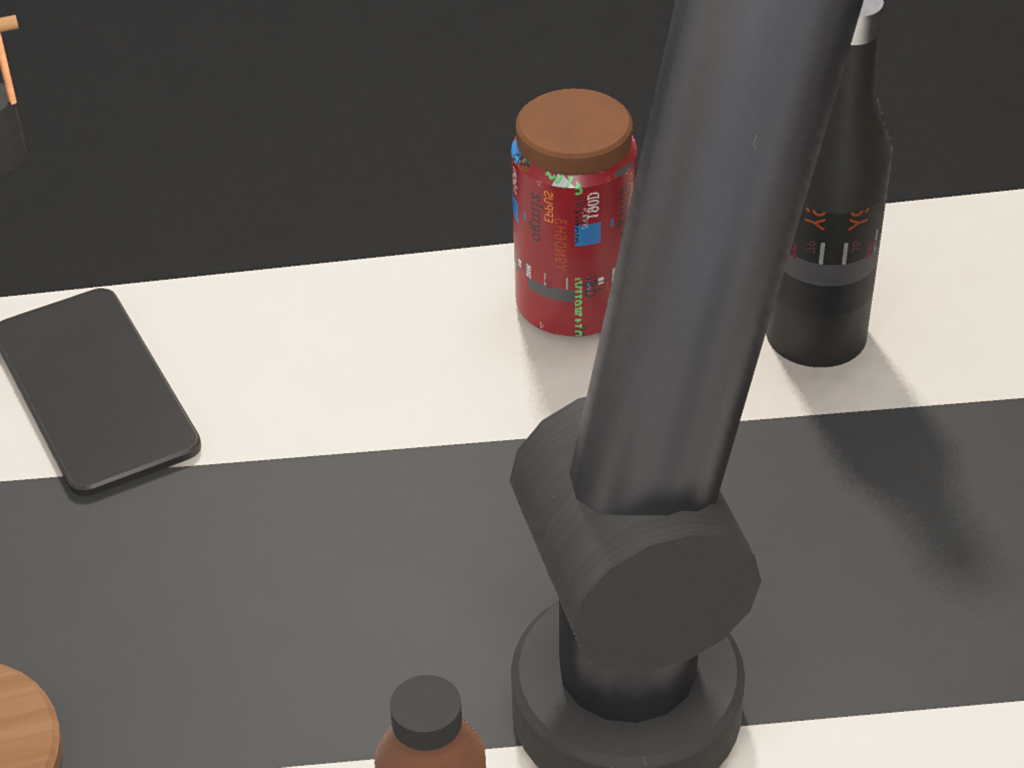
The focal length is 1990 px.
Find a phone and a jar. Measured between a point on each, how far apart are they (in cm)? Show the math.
Phone: at (96, 392), depth ≈ 115.1 cm
Jar: at (570, 207), depth ≈ 111.4 cm
Difference across the image ≈ 29.2 cm
Depth difference = 115.1 - 111.4 = 3.7 cm
Distance = sqrt(difference across the image^2 + depth difference^2) = sqrt(29.2^2 + 3.7^2) = 29.4 cm
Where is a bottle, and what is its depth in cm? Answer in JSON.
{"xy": [839, 221], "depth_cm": 109.0}
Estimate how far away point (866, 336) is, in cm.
117.4
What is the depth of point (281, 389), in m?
1.16
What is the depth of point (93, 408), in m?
1.14
